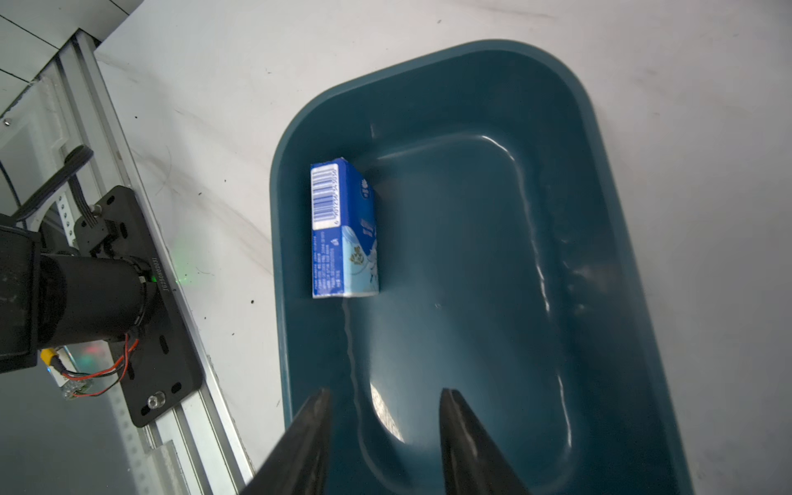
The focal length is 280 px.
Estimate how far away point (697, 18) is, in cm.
17.5
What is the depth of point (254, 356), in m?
0.22
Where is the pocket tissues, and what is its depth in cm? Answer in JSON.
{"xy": [342, 231], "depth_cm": 15.6}
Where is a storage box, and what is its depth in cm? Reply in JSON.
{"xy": [600, 239], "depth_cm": 12.6}
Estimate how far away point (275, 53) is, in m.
0.25
